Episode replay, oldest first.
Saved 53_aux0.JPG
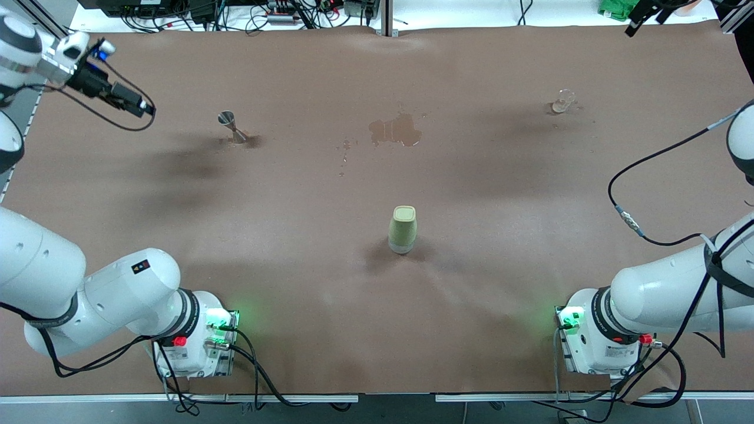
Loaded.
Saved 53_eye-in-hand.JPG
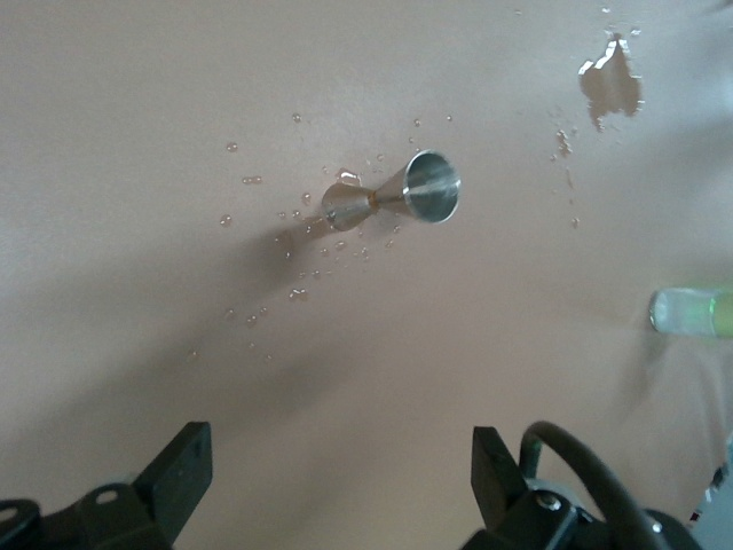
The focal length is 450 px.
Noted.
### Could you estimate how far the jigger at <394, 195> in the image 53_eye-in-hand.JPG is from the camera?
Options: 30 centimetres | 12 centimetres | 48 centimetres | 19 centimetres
30 centimetres

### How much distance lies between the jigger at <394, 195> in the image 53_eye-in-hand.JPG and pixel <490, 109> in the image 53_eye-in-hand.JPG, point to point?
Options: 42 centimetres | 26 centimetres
26 centimetres

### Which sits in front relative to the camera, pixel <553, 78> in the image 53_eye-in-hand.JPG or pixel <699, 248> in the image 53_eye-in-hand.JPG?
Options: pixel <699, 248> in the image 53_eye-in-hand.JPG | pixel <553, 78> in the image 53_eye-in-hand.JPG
pixel <553, 78> in the image 53_eye-in-hand.JPG

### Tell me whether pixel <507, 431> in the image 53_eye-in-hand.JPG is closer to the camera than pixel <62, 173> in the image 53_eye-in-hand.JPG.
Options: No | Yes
No

